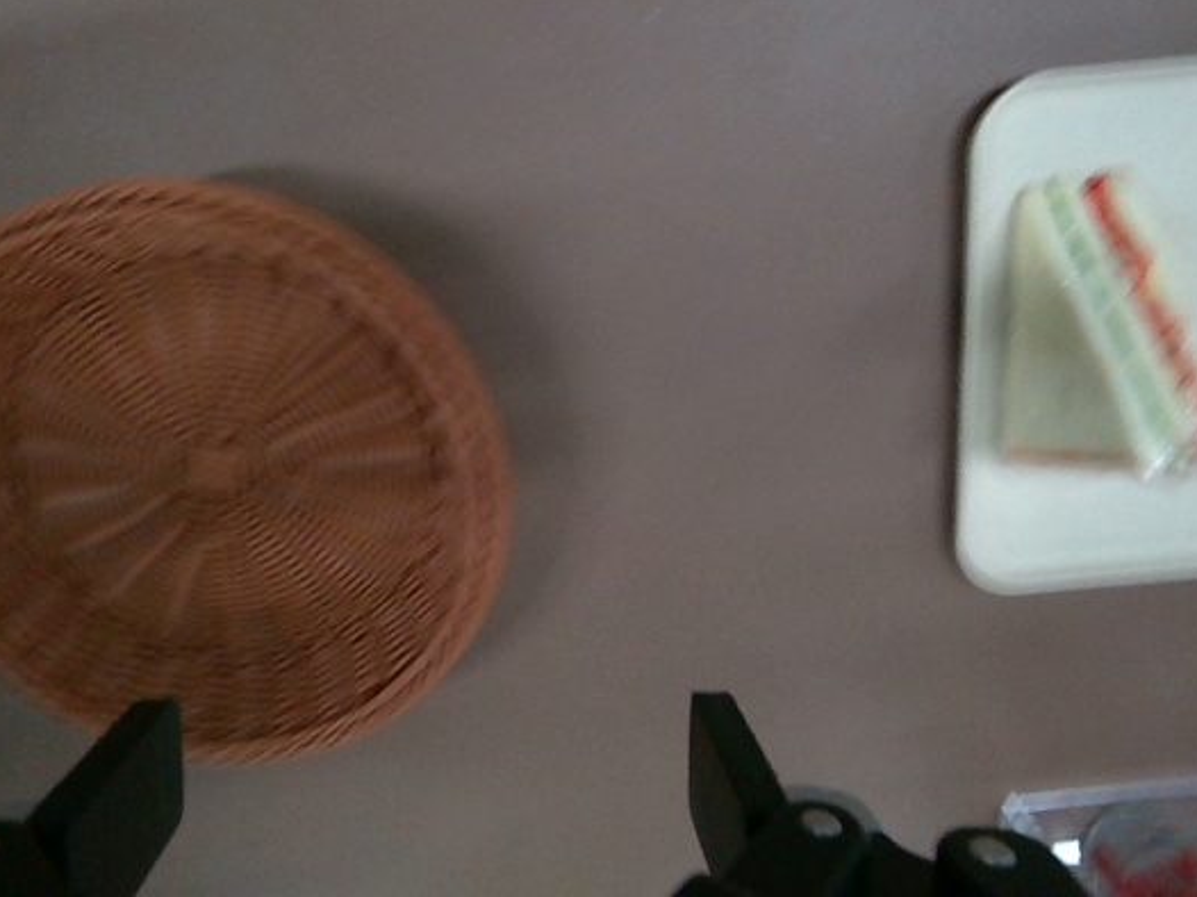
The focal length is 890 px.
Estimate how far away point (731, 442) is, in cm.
45.8
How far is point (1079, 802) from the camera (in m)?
0.52
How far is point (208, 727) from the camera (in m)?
0.46
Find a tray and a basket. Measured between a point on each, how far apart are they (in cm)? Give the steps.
Tray: at (1193, 547), depth ~ 47.2 cm
Basket: at (194, 465), depth ~ 45.1 cm
Offset in the image plane ~ 53.0 cm
Depth offset = 47.2 - 45.1 = 2.1 cm
Straight-line distance = sqrt(offset in the image plane**2 + depth offset**2) = sqrt(53.0**2 + 2.1**2) = 53.0 cm
